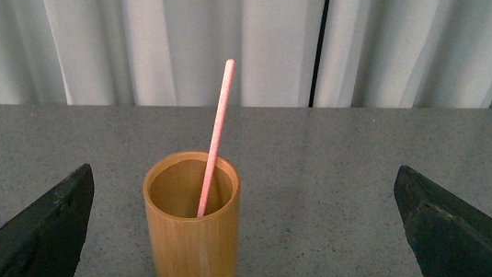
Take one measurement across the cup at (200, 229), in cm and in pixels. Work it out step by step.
Actual size: about 7.3 cm
Endpoints: (149, 229), (237, 229)
Apparent size = 237 - 149 = 88 px
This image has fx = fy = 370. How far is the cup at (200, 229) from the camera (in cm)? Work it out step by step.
Distance = focal length * actual size / apparent size = 370 * 7.3 / 88 = 30.7 cm
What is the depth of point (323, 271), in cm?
37.0
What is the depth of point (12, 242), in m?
0.070
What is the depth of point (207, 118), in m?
0.621
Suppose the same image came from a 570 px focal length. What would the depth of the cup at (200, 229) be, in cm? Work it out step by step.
Distance = focal length * actual size / apparent size = 570 * 7.3 / 88 = 47.3 cm
